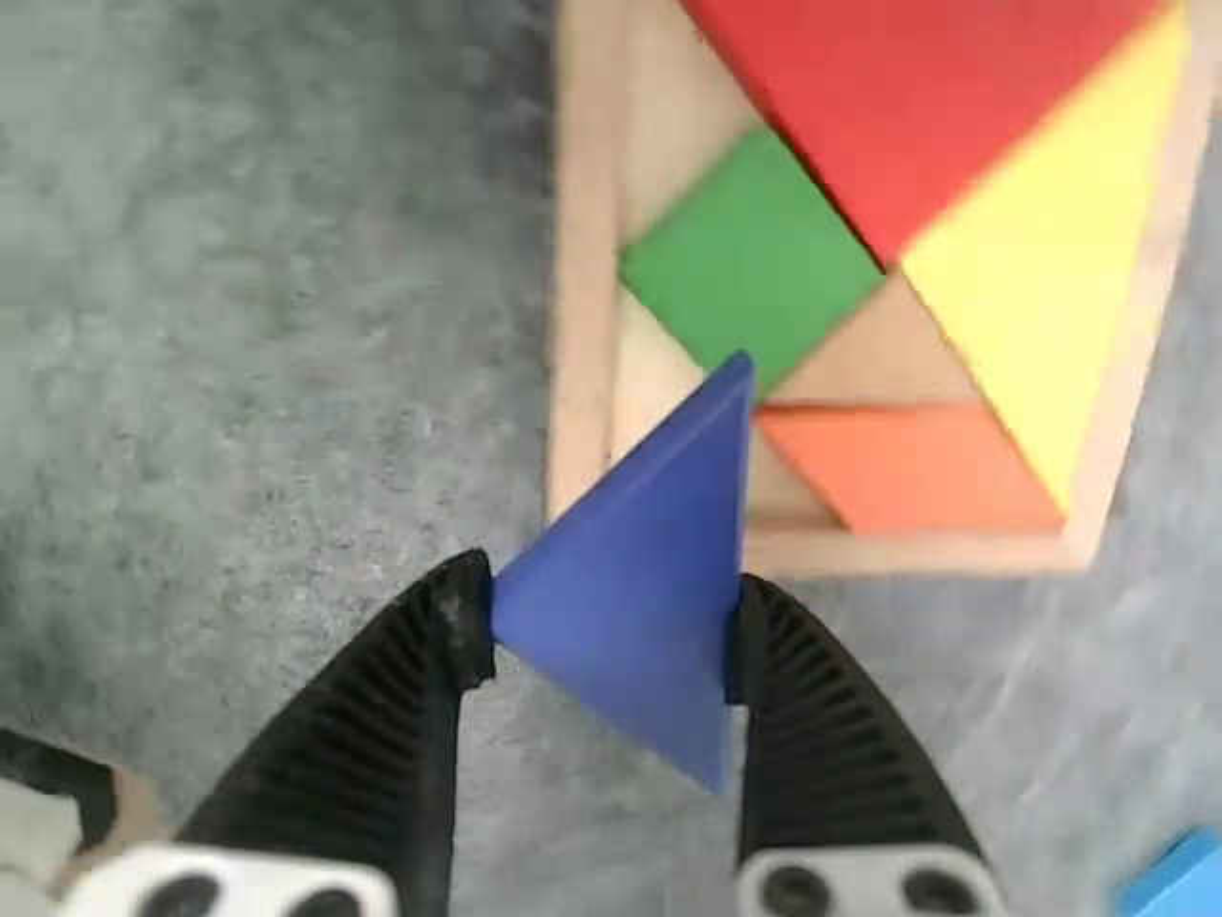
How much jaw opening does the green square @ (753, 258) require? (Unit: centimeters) About 3.6 cm across.
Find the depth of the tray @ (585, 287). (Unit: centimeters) Estimated at 15.2 cm.
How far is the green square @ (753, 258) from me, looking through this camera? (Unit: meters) The green square @ (753, 258) sits about 0.156 m away.
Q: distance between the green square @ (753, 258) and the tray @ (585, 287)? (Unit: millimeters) Around 31 mm.
